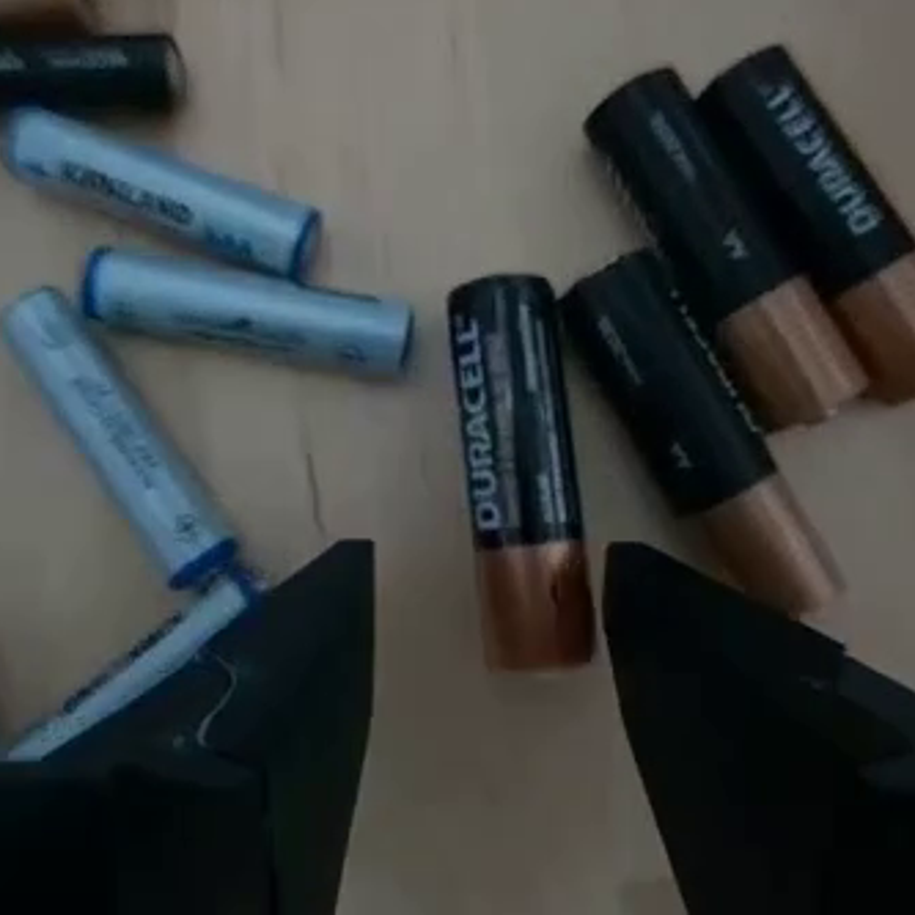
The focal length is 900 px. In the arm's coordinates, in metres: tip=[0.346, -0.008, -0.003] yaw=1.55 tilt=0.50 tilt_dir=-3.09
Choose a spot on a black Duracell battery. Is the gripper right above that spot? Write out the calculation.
Black Duracell battery: pixel (523, 501)
Where the gripper would land: (486, 579)
Offset right in the picture ≈ 0.004 m
Offset up in the picture ≈ 0.009 m
Picture right, in the arm's axes = (cos(yaw), sin(yaw)) = (cos(1.55), sin(1.55)) = (0.021, 1.000)
Picture up, in the arm's axes = (-sin(yaw), cos(yaw)) = (-1.000, 0.021)
Move = offset right · picture right + offset up · picture up = 0.004 · (0.021, 1.000) + 0.009 · (-1.000, 0.021) = (-0.009, 0.004) m
Goal = tip + move = (0.346, -0.008) + (-0.009, 0.004) = (0.337, -0.004) m
Distance to move = √((-0.009)² + 0.004²) = 0.010 m
Lined up (within 0.02 m)? 0.010 < 0.02, so yes
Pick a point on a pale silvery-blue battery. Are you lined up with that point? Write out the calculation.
Pale silvery-blue battery: pixel (168, 298)
Where the gripper would land: (486, 579)
Offset right in the picture ≈ -0.041 m
Offset up in the picture ≈ 0.036 m
Picture right, in the arm's axes = (cos(yaw), sin(yaw)) = (cos(1.55), sin(1.55)) = (0.021, 1.000)
Picture up, in the arm's axes = (-sin(yaw), cos(yaw)) = (-1.000, 0.021)
Move = offset right · picture right + offset up · picture up = -0.041 · (0.021, 1.000) + 0.036 · (-1.000, 0.021) = (-0.037, -0.040) m
Goal = tip + move = (0.346, -0.008) + (-0.037, -0.040) = (0.309, -0.048) m
Distance to move = √((-0.037)² + (-0.040)²) = 0.054 m
Lined up (within 0.02 m)? 0.054 ≥ 0.02, so no
